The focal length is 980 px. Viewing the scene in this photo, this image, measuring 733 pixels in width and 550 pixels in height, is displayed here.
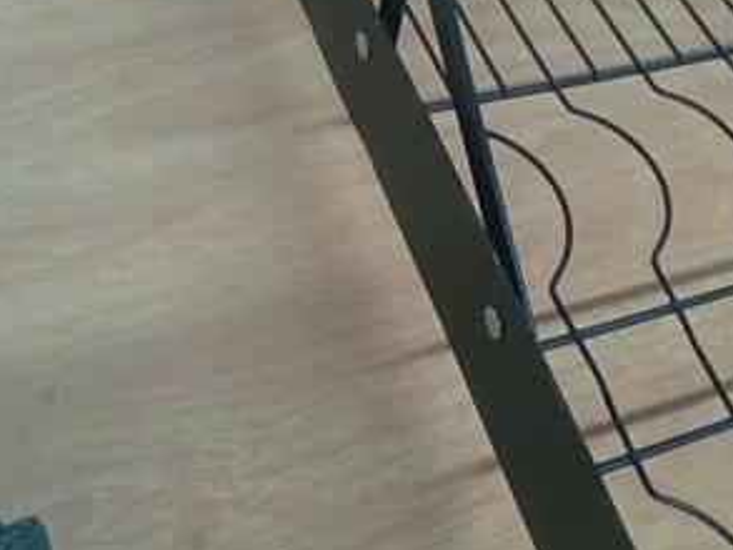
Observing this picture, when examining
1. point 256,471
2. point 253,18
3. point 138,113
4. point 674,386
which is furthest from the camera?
point 253,18

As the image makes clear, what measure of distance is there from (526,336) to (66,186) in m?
0.16

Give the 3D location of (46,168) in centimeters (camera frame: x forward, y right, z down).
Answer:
(31.3, -9.8, -3.3)

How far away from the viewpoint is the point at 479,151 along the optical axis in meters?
0.25

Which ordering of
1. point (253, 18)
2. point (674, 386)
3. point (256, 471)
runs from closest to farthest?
point (256, 471)
point (674, 386)
point (253, 18)

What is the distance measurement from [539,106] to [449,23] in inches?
4.14

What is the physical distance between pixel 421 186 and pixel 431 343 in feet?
0.17

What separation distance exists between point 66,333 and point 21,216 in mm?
44

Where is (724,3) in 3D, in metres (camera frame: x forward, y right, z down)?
(0.391, 0.149, -0.113)

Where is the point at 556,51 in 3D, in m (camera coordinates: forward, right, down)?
(0.364, 0.072, -0.085)

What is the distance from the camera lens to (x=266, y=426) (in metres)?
0.28

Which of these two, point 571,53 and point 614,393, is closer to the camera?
point 614,393

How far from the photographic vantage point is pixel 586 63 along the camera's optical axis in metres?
0.36

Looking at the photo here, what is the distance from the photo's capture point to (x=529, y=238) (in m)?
0.32

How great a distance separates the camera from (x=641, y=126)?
0.35 m

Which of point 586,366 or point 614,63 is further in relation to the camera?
point 614,63

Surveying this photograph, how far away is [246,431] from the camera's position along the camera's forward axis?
0.27 meters

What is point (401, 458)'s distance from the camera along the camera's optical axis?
0.897ft

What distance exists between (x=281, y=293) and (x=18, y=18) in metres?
0.14

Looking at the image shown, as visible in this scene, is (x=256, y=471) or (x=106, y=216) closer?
(x=256, y=471)

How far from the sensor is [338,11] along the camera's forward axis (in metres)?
0.31

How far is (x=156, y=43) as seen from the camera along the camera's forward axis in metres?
0.35
